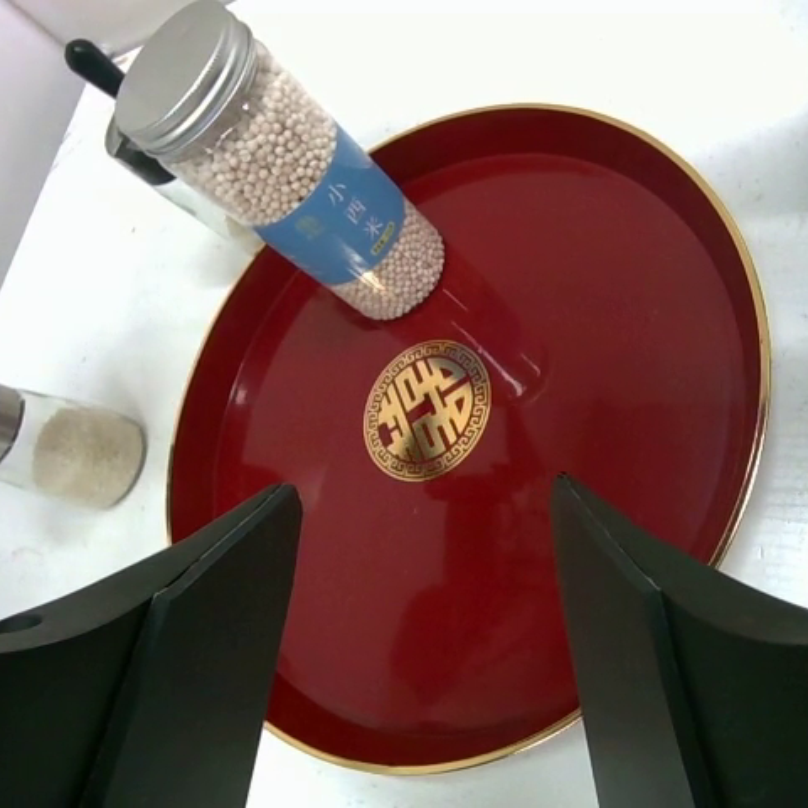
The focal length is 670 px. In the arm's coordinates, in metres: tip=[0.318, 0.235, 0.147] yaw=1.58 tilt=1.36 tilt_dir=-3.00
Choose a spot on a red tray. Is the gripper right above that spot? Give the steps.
Red tray: pixel (590, 335)
Going straight down, the gripper lands at: (606, 584)
Error right in the image: about 0.007 m, ignoring height (the point only appears left of the landing spot because of the viewpoint)
Error up in the image: about 0.102 m
Image right, in the arm's axes = (cos(yaw), sin(yaw)) = (cos(1.58), sin(1.58)) = (-0.009, 1.000)
Image up, in the arm's axes = (-sin(yaw), cos(yaw)) = (-1.000, -0.009)
Move = error right * image right + error up * image up = 0.007 * (-0.009, 1.000) + 0.102 * (-1.000, -0.009) = (-0.102, 0.006) m
Target = tip + move = (0.318, 0.235) + (-0.102, 0.006) = (0.216, 0.241) m
Distance to move = sqrt((-0.102)^2 + 0.006^2) = 0.102 m
Lined up (within 0.02 m)? 0.102 >= 0.02, so no
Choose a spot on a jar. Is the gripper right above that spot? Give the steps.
Jar: pixel (209, 101)
Going straight down, the gripper lands at: (606, 584)
Error right in the image: about -0.068 m
Error up in the image: about 0.144 m
Image right, in the arm's axes = (cos(yaw), sin(yaw)) = (cos(1.58), sin(1.58)) = (-0.009, 1.000)
Image up, in the arm's axes = (-sin(yaw), cos(yaw)) = (-1.000, -0.009)
Move = error right * image right + error up * image up = -0.068 * (-0.009, 1.000) + 0.144 * (-1.000, -0.009) = (-0.143, -0.069) m
Target = tip + move = (0.318, 0.235) + (-0.143, -0.069) = (0.175, 0.166) m
Distance to move = sqrt((-0.143)^2 + (-0.069)^2) = 0.159 m
Lined up (within 0.02 m)? 0.159 >= 0.02, so no
